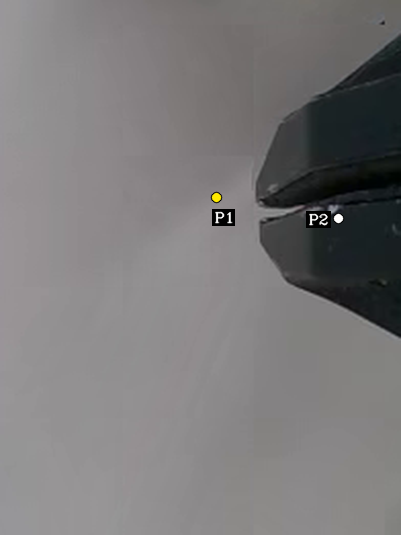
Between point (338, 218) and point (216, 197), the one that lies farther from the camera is point (216, 197).
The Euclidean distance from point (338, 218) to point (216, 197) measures 11.8 centimetres.
